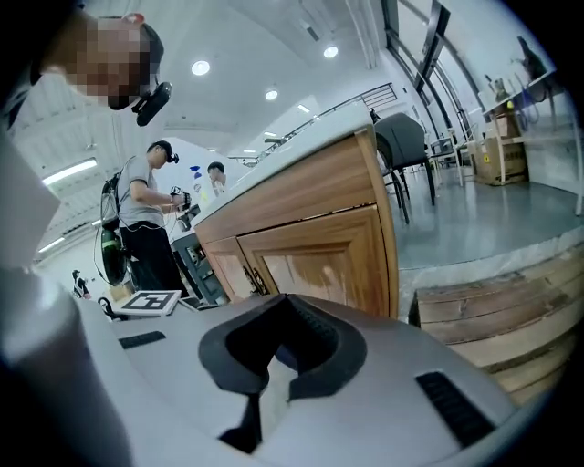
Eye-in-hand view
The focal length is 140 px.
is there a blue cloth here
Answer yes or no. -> No.
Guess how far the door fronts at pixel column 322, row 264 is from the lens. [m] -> Roughly 0.200 m.
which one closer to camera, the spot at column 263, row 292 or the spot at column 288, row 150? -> The spot at column 288, row 150, it seems.
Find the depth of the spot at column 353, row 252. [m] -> Its depth is about 0.159 m.
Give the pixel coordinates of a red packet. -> There isn't a red packet in this view.
